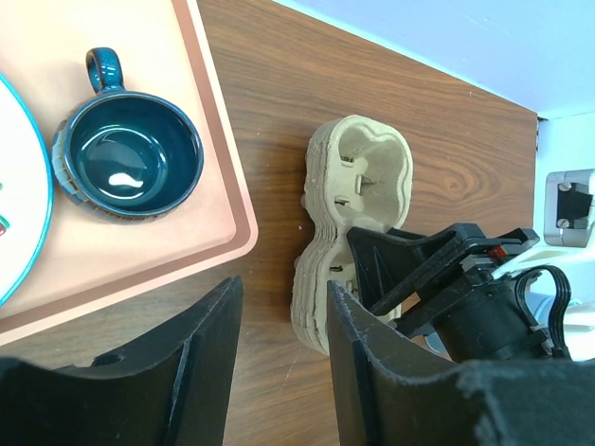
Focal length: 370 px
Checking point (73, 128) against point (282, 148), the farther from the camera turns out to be point (282, 148).
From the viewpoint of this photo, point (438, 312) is 23.8 cm away.
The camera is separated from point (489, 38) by 43.3 cm.
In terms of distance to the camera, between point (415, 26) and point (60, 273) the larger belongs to point (415, 26).
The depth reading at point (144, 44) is 27.7 cm.
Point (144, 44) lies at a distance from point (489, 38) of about 38.7 cm.
